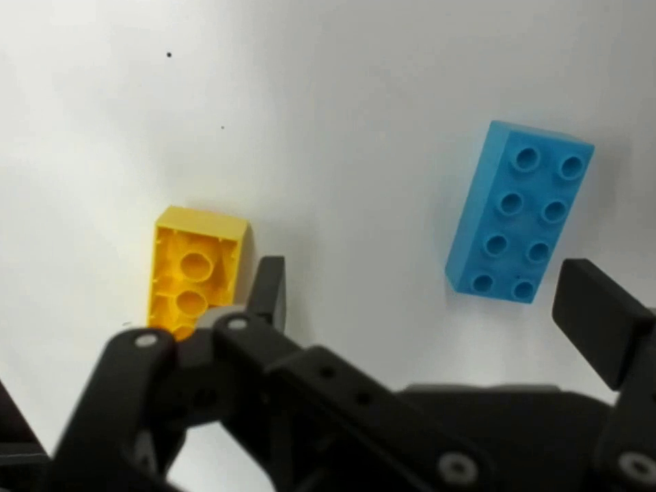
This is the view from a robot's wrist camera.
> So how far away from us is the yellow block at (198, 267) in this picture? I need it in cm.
About 19.0 cm
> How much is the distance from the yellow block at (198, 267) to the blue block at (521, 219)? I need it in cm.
About 11.9 cm
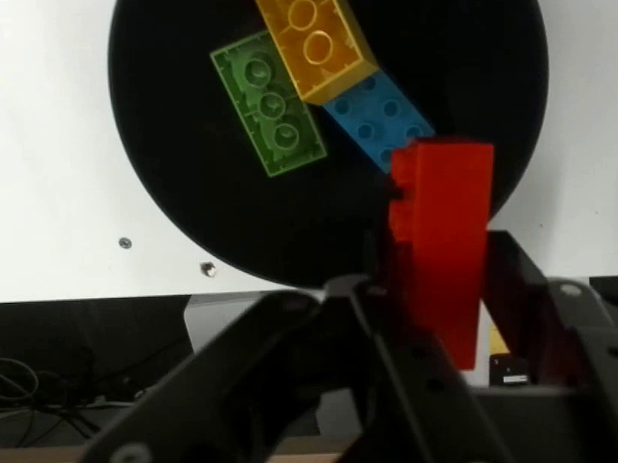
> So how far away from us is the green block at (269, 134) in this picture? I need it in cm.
About 26.4 cm
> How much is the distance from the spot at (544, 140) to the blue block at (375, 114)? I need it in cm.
About 9.3 cm
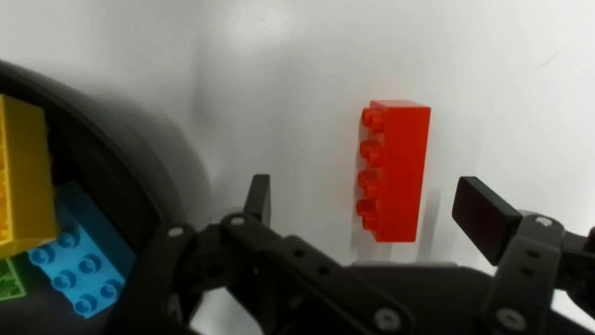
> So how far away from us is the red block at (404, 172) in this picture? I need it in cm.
About 15.1 cm
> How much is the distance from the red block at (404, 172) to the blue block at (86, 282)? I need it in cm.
About 16.3 cm
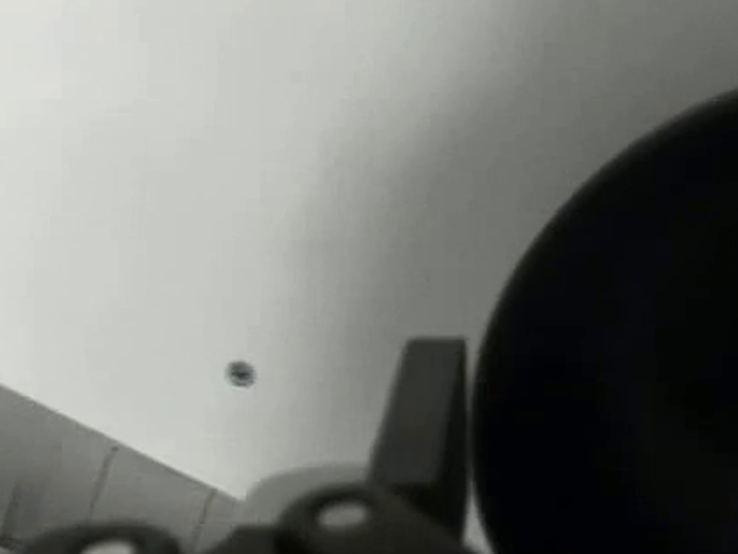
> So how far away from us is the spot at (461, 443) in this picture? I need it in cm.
About 14.0 cm
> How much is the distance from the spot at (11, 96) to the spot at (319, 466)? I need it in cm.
About 12.7 cm
